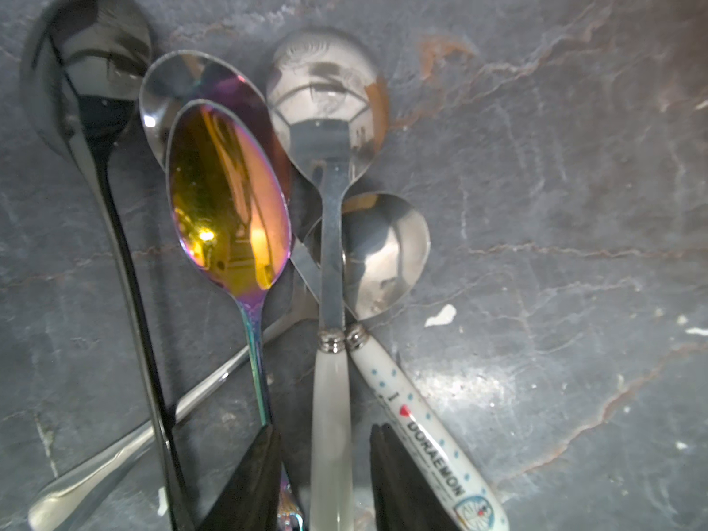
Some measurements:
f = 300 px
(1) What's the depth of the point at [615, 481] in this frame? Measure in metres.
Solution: 0.12 m
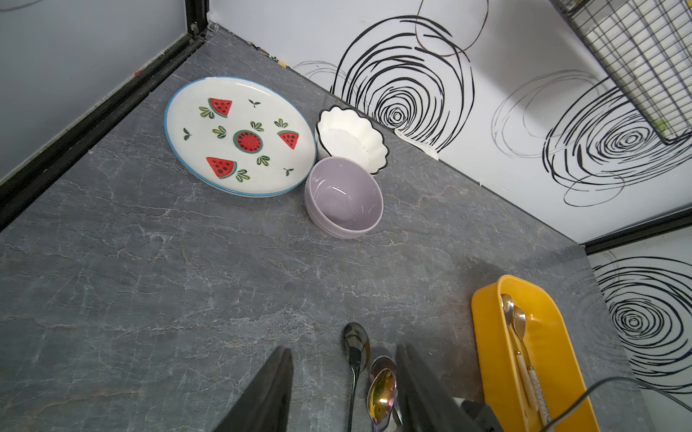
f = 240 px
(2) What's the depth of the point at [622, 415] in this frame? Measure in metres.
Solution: 0.49 m
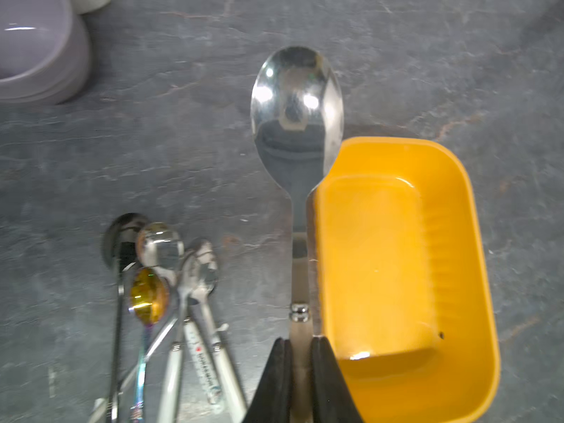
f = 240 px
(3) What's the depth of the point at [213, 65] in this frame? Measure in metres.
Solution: 0.30 m
